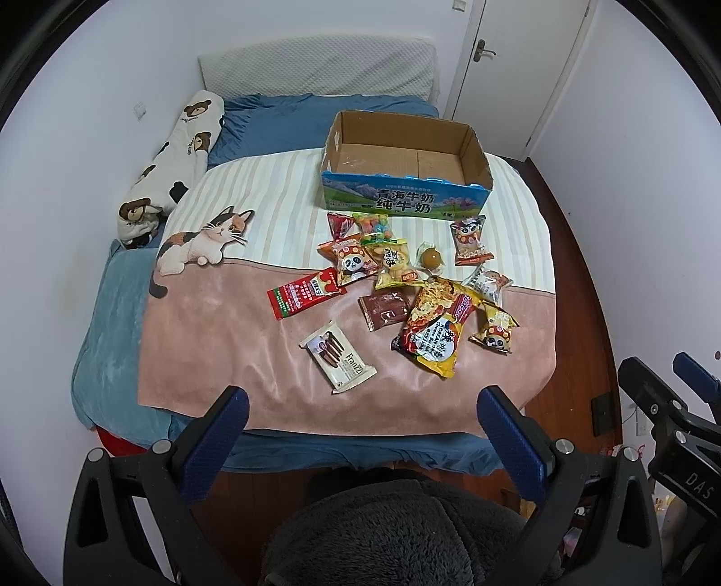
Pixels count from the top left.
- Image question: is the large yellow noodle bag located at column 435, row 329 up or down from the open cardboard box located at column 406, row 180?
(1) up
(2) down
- (2) down
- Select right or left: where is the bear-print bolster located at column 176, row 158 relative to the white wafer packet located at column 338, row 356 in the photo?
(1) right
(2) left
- (2) left
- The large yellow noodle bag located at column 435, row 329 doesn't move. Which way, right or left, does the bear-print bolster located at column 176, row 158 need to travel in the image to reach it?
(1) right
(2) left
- (1) right
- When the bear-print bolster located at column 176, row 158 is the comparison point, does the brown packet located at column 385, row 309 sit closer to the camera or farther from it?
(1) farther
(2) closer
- (2) closer
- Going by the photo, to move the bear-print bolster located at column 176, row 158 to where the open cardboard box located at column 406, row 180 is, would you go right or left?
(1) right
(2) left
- (1) right
